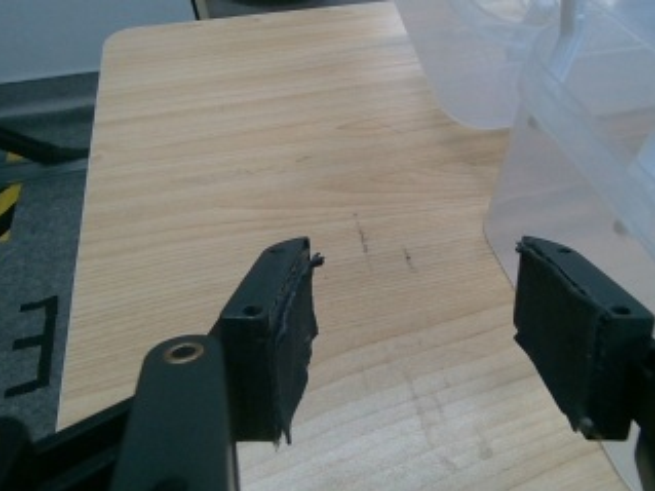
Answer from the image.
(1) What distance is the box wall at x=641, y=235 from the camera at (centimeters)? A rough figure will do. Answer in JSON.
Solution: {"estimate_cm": 13}
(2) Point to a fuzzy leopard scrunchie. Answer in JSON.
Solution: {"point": null}
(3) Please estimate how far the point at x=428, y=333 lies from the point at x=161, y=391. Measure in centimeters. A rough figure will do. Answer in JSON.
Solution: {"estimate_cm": 17}
